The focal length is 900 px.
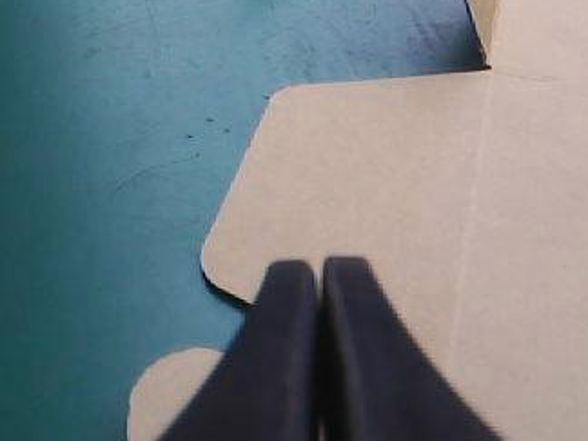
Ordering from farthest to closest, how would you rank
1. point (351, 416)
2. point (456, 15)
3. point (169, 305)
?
point (456, 15), point (169, 305), point (351, 416)

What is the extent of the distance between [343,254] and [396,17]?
16.5cm

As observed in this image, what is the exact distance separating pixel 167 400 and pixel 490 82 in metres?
0.217

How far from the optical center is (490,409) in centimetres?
30.9

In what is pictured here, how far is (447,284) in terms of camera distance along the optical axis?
34.3 cm

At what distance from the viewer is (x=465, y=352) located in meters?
0.323

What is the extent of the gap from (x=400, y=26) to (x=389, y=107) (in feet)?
0.215

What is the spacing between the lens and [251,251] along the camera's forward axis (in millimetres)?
352

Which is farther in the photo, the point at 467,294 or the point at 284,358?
the point at 467,294

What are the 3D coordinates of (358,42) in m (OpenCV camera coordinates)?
(0.032, -0.089, 0.443)

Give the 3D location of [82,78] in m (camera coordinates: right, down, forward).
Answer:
(-0.100, -0.067, 0.420)

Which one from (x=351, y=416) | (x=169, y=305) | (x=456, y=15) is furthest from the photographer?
(x=456, y=15)

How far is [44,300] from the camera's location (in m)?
0.335

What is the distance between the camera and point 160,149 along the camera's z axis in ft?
1.275

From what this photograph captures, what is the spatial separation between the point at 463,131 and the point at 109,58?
17.3 centimetres

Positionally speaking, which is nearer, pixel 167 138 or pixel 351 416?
pixel 351 416

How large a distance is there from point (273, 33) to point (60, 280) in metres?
0.174

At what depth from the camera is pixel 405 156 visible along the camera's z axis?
38.8 centimetres

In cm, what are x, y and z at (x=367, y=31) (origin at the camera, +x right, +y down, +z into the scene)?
(3.8, -9.6, 45.1)

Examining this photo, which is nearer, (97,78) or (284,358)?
(284,358)

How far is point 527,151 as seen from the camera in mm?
392

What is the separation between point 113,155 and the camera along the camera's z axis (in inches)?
15.21

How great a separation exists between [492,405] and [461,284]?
5.0cm
